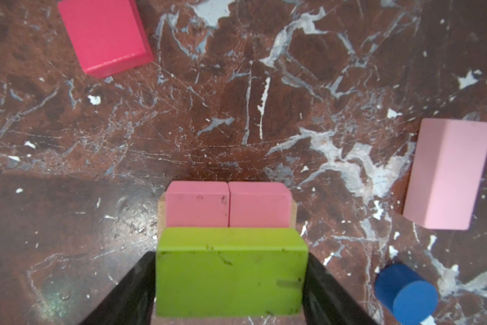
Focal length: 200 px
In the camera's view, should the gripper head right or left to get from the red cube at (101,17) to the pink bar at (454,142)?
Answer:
right
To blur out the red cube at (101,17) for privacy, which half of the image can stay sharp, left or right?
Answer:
right
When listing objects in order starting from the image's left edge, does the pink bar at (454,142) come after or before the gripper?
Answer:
after
